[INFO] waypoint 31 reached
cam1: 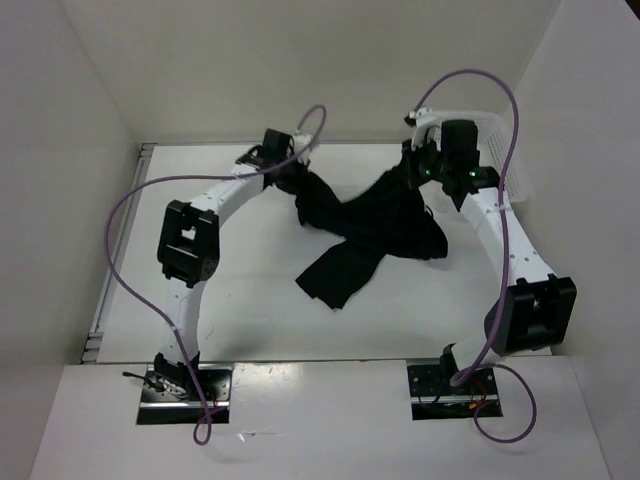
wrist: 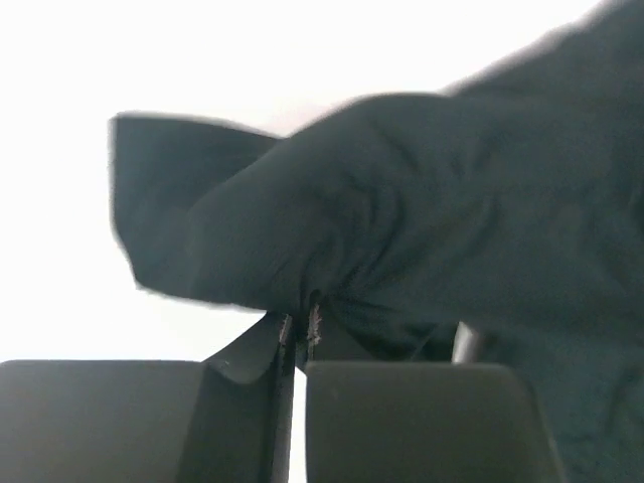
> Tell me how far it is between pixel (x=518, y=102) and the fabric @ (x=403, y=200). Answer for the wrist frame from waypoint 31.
about 7.2 centimetres
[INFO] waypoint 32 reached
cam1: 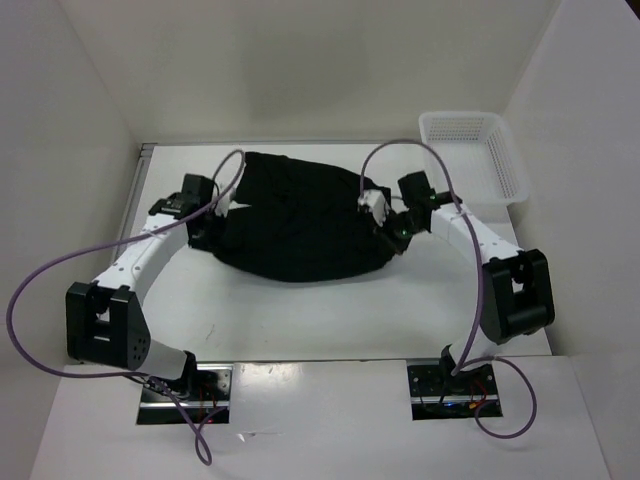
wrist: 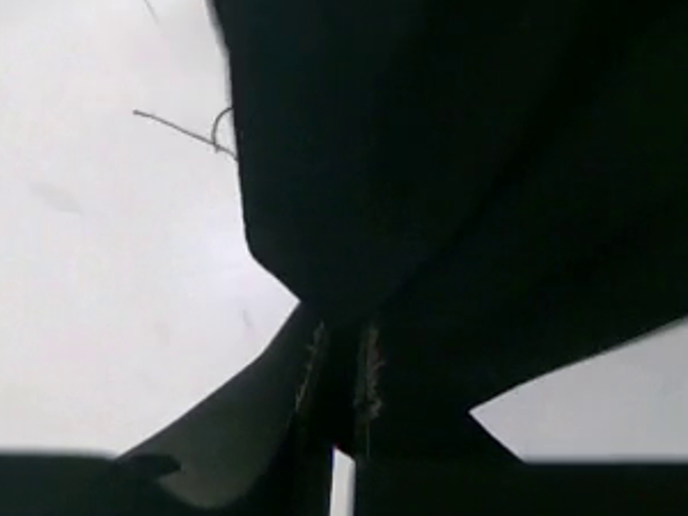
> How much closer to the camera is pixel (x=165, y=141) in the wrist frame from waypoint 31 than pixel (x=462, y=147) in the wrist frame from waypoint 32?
6.6 centimetres
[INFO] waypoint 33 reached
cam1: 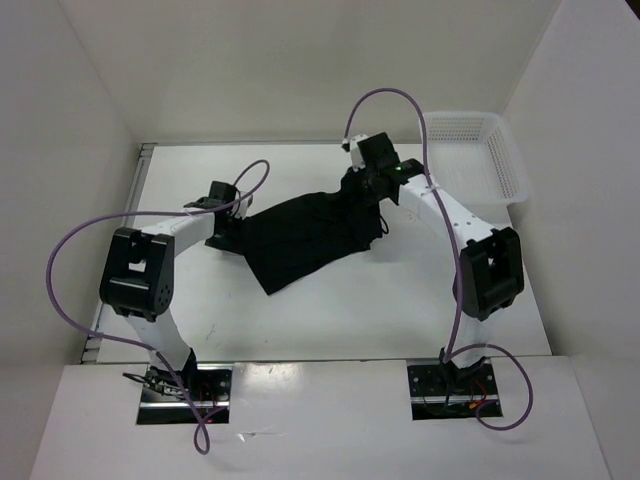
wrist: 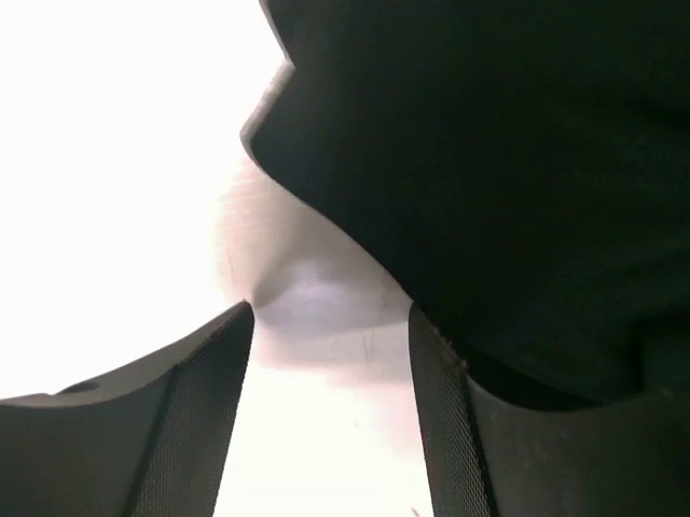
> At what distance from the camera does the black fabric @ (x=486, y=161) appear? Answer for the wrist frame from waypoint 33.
about 12.6 centimetres
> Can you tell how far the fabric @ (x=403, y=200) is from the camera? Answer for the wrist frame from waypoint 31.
about 16.3 centimetres
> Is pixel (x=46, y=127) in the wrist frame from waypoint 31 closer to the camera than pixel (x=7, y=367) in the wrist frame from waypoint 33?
yep
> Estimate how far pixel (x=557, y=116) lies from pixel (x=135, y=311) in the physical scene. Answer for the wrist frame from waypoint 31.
about 20.7 centimetres
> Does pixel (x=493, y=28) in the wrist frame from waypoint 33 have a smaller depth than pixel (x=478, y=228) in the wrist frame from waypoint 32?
yep
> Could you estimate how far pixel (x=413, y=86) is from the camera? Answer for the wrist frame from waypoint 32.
about 21.4 centimetres
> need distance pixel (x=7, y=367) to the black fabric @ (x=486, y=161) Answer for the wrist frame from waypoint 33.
about 21.4 centimetres
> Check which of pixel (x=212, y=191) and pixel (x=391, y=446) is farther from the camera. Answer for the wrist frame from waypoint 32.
pixel (x=212, y=191)
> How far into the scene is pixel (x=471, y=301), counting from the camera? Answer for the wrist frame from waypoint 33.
about 14.6 centimetres
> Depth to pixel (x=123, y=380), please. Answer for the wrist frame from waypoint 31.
about 3.3 centimetres
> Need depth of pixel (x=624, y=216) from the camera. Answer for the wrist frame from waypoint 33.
about 12.9 centimetres
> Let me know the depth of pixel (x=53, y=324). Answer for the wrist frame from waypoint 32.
about 28.8 centimetres
